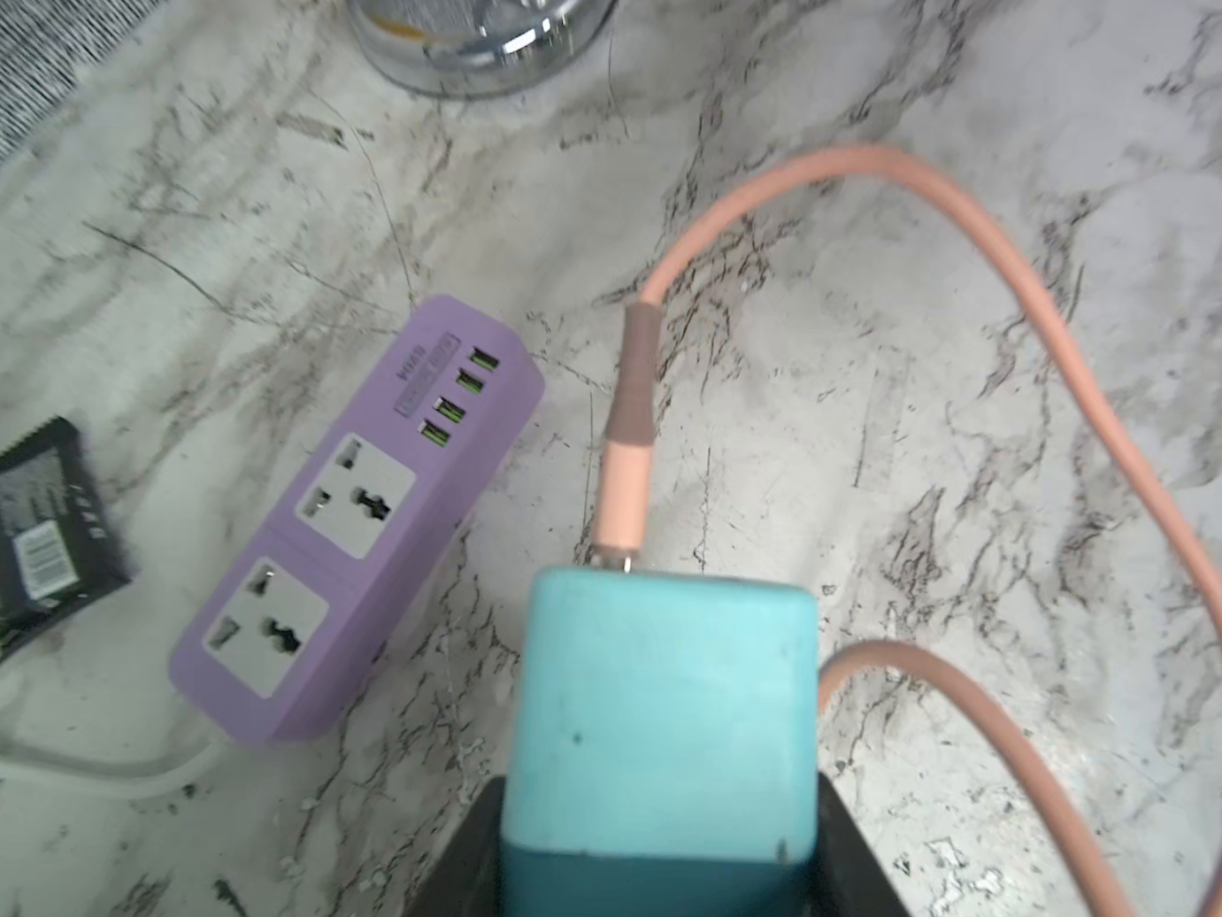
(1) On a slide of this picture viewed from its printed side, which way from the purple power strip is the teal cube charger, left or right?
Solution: right
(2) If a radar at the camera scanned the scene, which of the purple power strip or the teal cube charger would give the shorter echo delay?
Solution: the teal cube charger
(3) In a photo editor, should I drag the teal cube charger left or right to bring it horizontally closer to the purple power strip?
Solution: left
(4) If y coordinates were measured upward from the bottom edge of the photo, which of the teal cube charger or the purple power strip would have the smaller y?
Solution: the teal cube charger
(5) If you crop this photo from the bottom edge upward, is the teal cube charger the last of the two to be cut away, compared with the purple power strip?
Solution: no
